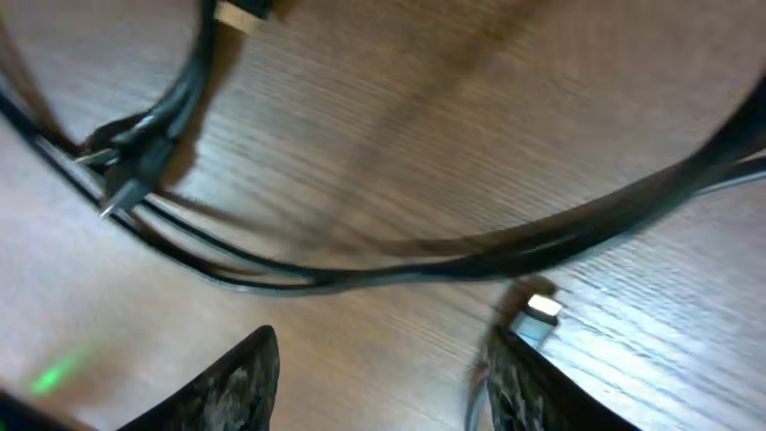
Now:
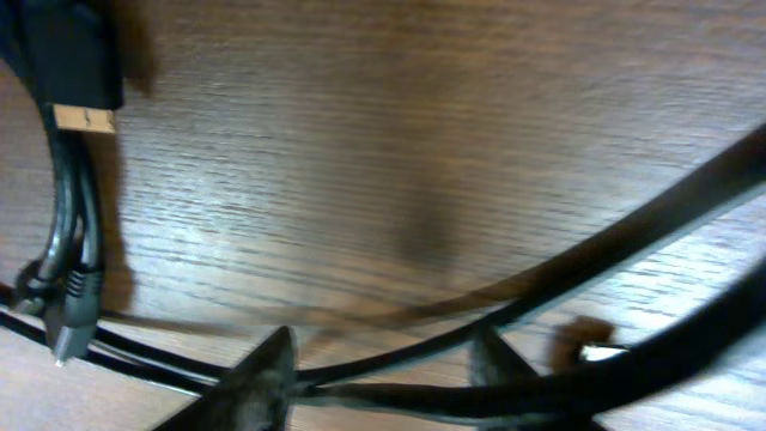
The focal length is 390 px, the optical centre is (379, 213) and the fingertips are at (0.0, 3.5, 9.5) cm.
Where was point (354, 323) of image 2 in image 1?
[366, 242]
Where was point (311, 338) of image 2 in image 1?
[328, 249]
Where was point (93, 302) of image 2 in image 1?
[160, 168]
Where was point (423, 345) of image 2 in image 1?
[414, 267]
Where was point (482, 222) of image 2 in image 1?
[492, 182]
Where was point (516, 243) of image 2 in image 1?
[510, 205]
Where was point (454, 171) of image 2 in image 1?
[484, 139]
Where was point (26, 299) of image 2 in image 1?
[107, 149]
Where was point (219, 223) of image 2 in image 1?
[290, 131]
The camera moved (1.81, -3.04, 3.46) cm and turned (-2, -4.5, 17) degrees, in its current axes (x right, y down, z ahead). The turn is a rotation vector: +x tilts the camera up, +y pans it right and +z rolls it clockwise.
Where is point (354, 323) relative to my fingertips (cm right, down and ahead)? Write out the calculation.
Match in image 1: (366, 242)
Lens distortion: small
Without the rotation = (366, 242) rotated by (2, 4.5, -17) degrees = (403, 227)
Disparity in y = 227 − 323 = -96 px
Pixels from centre = 227 − 213 = 14 px
Depth = (focal length × move down − pixels from centre × move ahead) ÷ disparity = (390 × (-3.04) − 14 × 3.46) ÷ (-96) = (-1185.6 − 48.44) ÷ (-96) = -1234.04 ÷ (-96) = 12.9 cm
Right of the camera = (x − centre x) × depth ÷ focal length = (354 − 379) × 12.9 ÷ 390 = -0.8 cm
Down from the camera = (y − centre y) × depth ÷ focal length = (323 − 213) × 12.9 ÷ 390 = 3.6 cm
Offset = (right, down, depth) − fingertips = (-0.8, 3.6, 12.9) − (0.0, 3.5, 9.5) = (-0.8, 0.1, 3.4) cm
If I closed now, would that point be between the fingertips? no
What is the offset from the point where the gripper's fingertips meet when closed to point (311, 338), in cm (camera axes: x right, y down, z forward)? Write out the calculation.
Match in image 1: (328, 249)
Lens distortion: small
Without the rotation = (328, 249) rotated by (2, 4.5, -17) degrees = (369, 244)
Disparity in y = 244 − 338 = -94 px
Pixels from centre = 244 − 213 = 31 px
Depth = (focal length × move down − pixels from centre × move ahead) ÷ disparity = (390 × (-3.04) − 31 × 3.46) ÷ (-94) = (-1185.6 − 107.26) ÷ (-94) = -1292.86 ÷ (-94) = 13.8 cm
Right of the camera = (x − centre x) × depth ÷ focal length = (311 − 379) × 13.8 ÷ 390 = -2.4 cm
Down from the camera = (y − centre y) × depth ÷ focal length = (338 − 213) × 13.8 ÷ 390 = 4.4 cm
Offset = (right, down, depth) − fingertips = (-2.4, 4.4, 13.8) − (0.0, 3.5, 9.5) = (-2.4, 0.9, 4.3) cm
If I closed now, would that point be between the fingertips? no
